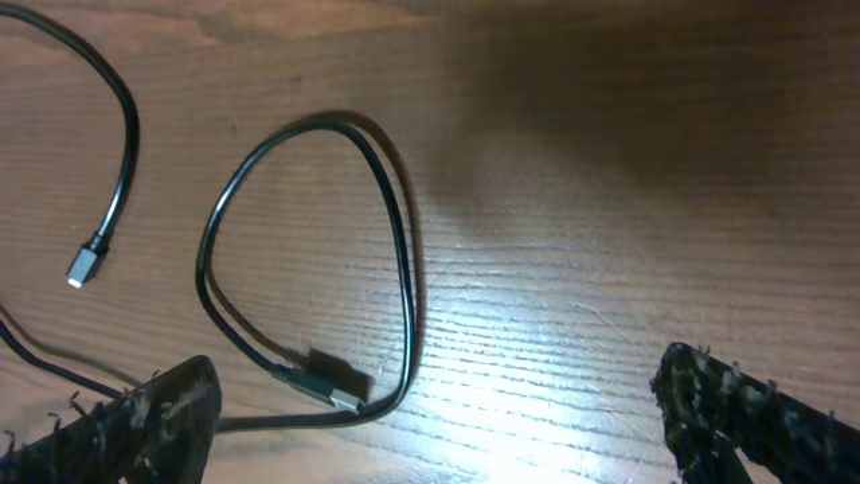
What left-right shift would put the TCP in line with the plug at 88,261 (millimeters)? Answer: Left: 170 mm
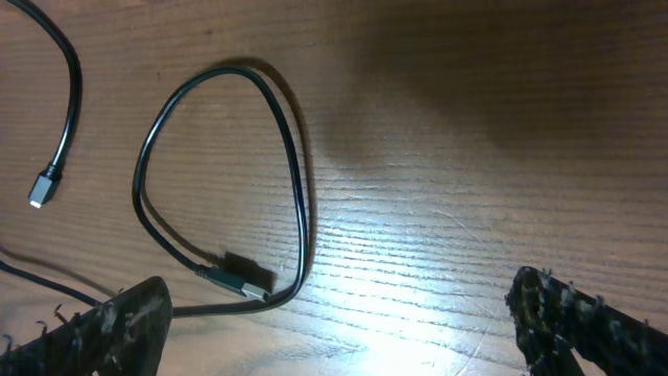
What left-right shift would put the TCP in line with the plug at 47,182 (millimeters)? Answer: Left: 176 mm
